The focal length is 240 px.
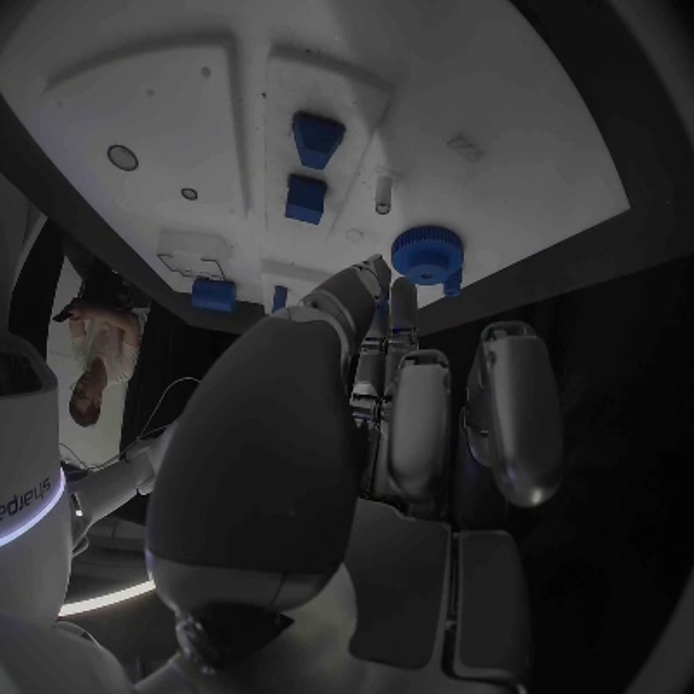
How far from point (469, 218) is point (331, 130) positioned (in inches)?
4.41

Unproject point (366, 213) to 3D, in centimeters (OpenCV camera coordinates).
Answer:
(1.5, -7.9, 16.4)

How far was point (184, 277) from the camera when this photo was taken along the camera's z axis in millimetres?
282

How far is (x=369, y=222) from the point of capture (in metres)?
0.173

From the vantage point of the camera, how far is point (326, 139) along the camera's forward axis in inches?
3.53

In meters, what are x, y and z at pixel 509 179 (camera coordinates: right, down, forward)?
(0.098, -0.080, 0.108)

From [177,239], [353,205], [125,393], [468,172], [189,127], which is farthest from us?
[125,393]

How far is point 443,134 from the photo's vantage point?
0.315 ft

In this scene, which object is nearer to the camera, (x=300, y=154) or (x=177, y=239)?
(x=300, y=154)

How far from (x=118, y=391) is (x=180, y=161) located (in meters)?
1.720

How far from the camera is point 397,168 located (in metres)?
0.123

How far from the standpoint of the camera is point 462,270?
0.216m

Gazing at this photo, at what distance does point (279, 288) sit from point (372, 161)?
173 mm

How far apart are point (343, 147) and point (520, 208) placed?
12.1cm

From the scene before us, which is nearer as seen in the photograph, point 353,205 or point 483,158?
point 483,158

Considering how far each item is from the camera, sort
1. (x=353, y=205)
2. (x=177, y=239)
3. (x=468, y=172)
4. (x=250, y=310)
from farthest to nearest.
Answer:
1. (x=250, y=310)
2. (x=177, y=239)
3. (x=353, y=205)
4. (x=468, y=172)

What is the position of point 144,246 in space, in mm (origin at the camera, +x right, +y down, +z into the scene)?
(-232, -97, 200)

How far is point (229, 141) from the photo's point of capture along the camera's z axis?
0.315 ft

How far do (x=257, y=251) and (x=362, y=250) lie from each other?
10.7 centimetres

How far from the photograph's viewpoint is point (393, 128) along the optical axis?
0.325 feet

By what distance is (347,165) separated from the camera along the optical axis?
4.51 inches

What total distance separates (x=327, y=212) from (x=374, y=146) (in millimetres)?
53

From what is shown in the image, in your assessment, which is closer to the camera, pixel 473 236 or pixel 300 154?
pixel 300 154
